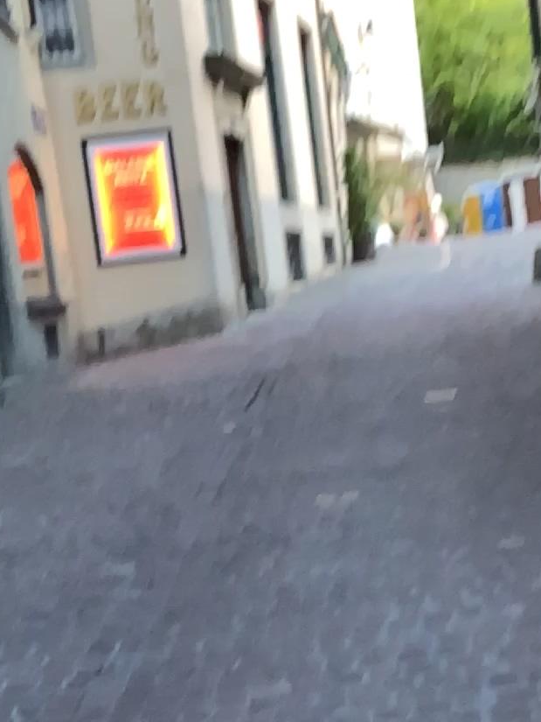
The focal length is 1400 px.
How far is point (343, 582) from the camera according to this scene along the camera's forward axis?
4418mm

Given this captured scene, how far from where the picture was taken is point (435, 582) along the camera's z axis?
13.9ft

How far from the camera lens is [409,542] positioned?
4714 mm

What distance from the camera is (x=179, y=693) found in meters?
3.68
